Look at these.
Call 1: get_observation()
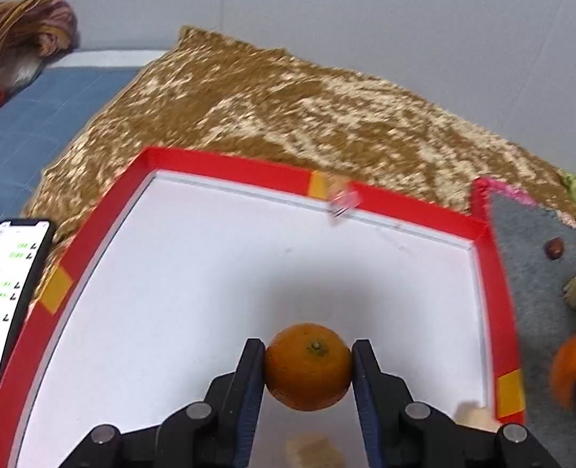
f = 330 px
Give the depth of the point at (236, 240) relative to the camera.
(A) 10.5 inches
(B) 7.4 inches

B

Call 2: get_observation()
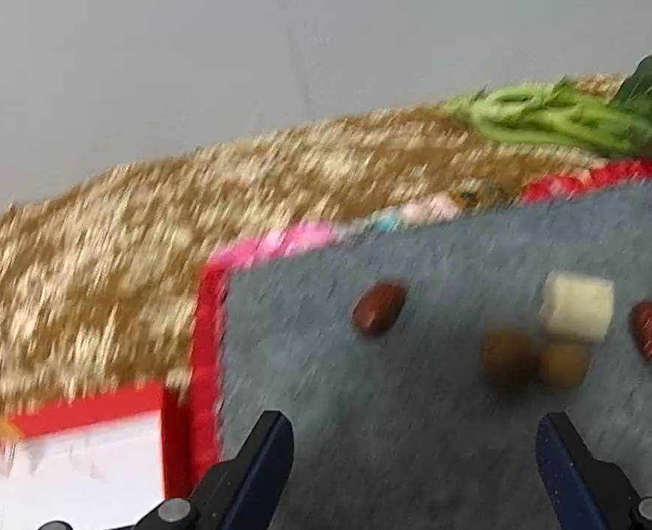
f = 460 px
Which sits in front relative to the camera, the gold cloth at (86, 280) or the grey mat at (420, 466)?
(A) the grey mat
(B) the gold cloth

A

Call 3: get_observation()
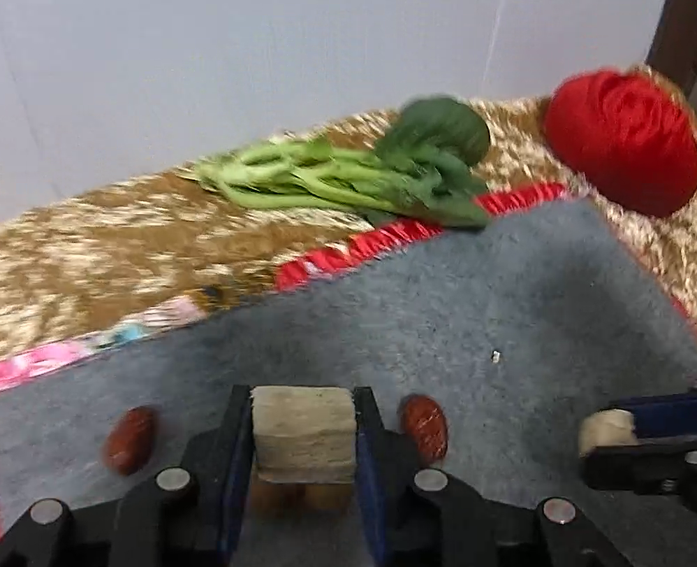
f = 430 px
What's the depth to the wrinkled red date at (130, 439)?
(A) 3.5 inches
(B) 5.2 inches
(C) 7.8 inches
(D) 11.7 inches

B

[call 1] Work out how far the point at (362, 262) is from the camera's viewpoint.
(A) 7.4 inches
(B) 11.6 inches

A

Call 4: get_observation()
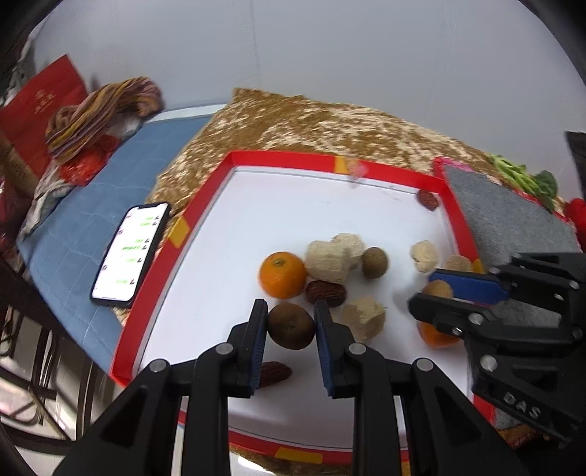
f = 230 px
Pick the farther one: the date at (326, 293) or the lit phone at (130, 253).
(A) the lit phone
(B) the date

A

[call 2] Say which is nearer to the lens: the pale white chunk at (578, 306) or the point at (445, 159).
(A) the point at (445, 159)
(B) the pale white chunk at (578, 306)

B

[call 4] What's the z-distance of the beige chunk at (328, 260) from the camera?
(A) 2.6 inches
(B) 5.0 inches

B

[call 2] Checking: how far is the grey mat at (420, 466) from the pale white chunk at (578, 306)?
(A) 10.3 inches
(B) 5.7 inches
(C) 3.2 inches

C

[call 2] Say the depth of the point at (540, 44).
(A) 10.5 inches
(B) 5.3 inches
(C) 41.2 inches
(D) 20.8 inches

A

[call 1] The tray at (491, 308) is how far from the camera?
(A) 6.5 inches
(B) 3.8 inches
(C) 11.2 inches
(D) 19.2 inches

A

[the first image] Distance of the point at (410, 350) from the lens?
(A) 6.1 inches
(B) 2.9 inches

A

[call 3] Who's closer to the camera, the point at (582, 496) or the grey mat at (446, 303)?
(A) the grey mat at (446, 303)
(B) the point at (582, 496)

B

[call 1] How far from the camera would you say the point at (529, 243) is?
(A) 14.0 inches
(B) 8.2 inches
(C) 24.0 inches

B

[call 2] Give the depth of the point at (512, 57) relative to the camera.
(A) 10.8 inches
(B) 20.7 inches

A

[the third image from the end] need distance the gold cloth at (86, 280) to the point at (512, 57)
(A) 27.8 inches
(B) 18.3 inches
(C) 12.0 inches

C

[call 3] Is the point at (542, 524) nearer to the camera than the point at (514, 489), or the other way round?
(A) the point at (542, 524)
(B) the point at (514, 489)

A

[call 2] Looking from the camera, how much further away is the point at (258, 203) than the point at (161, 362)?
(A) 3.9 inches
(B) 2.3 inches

B

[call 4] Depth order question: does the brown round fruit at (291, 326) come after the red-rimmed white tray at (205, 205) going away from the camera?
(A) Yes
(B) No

B

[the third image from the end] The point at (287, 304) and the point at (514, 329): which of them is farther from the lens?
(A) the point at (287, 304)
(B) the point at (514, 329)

A

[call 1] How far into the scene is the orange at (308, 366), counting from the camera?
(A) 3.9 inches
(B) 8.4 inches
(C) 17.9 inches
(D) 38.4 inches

A

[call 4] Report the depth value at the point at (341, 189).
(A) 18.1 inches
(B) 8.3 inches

B

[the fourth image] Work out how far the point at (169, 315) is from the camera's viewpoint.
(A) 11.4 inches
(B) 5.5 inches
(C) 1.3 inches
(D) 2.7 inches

B

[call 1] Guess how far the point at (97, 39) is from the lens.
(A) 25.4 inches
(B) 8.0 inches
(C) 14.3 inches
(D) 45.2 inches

C

